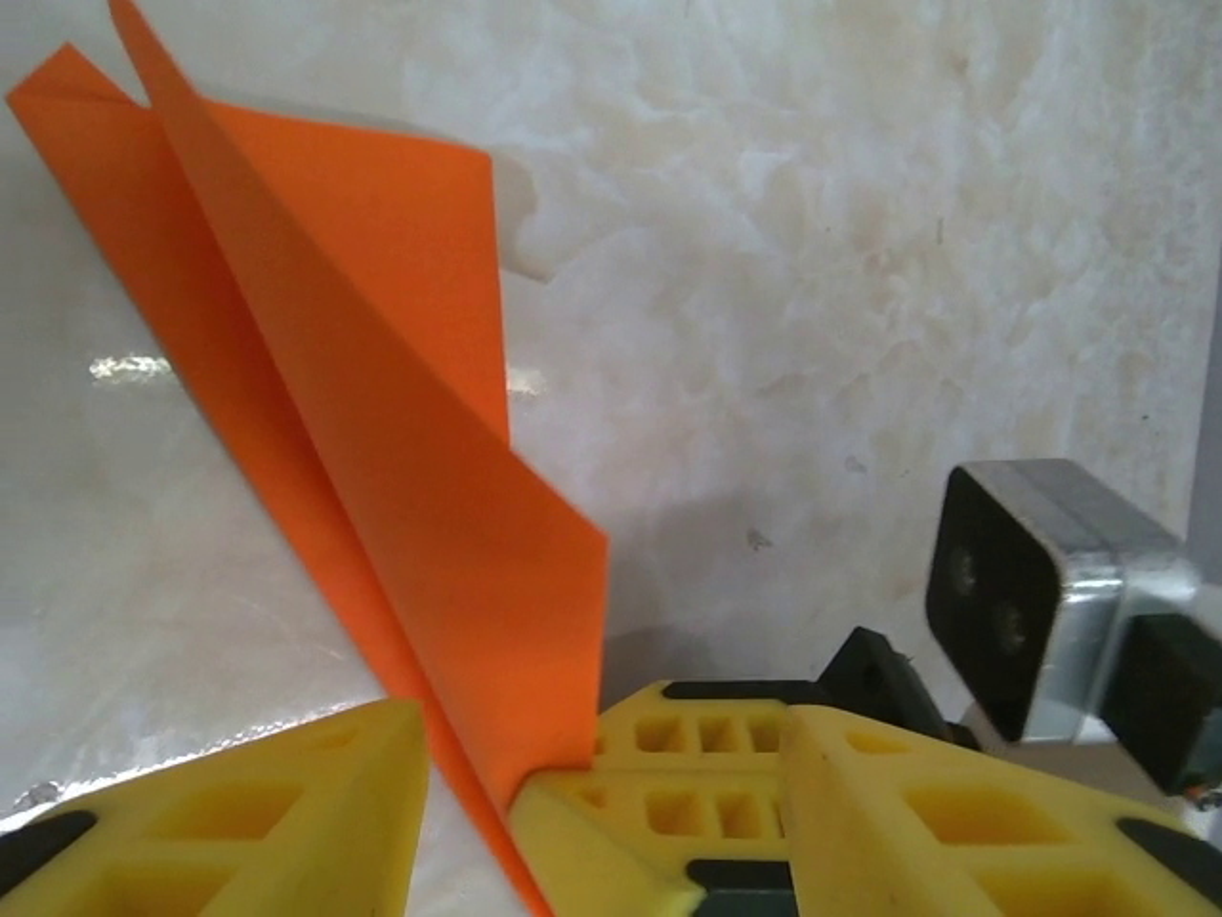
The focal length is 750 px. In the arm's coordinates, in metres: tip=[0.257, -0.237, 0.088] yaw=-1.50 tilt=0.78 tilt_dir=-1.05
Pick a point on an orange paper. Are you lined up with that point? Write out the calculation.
Orange paper: at (308, 266)
Where the gripper would land if lowered vertically: (353, 595)
Gap right in the image ≈ -0.011 m
Gap up in the image ≈ 0.062 m
Image right, in the arm's axes = (cos(yaw), sin(yaw)) = (cos(-1.50), sin(-1.50)) = (0.071, -0.997)
Image up, in the arm's axes = (-sin(yaw), cos(yaw)) = (0.997, 0.071)
Move = gap right × image right + gap up × image up = -0.011 × (0.071, -0.997) + 0.062 × (0.997, 0.071) = (0.061, 0.015) m
Goal = tip + move = (0.257, -0.237) + (0.061, 0.015) = (0.318, -0.222) m
Distance to move = √(0.061² + 0.015²) = 0.063 m
Lined up (within 0.02 m)? 0.063 ≥ 0.02, so no
